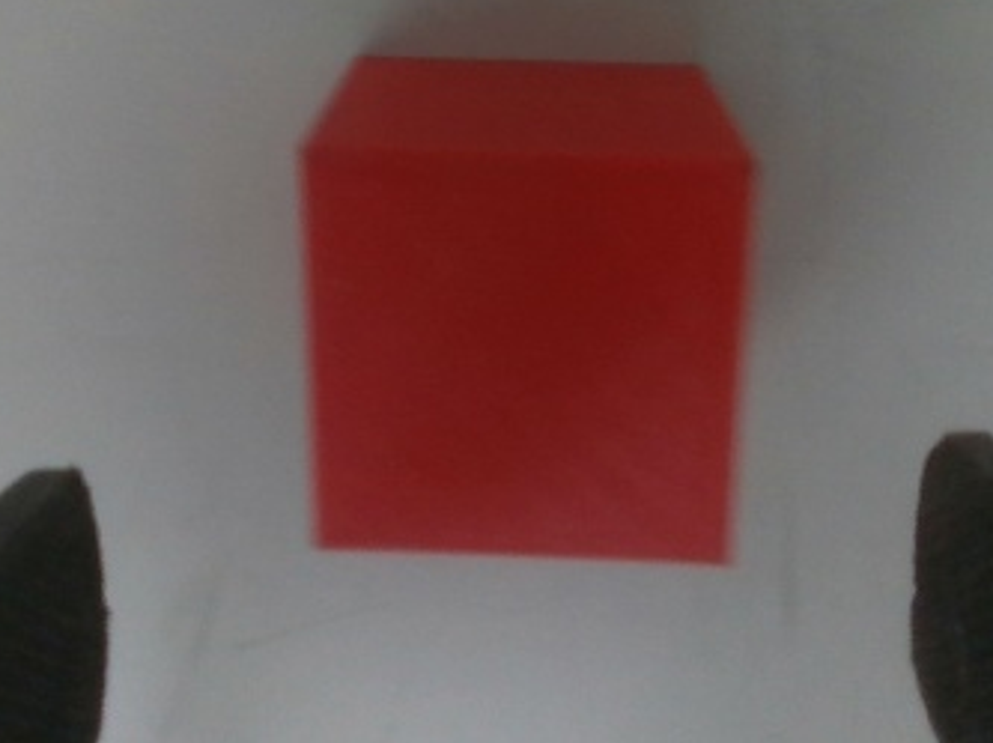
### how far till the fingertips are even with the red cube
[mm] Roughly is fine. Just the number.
28

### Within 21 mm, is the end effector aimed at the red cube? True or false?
true

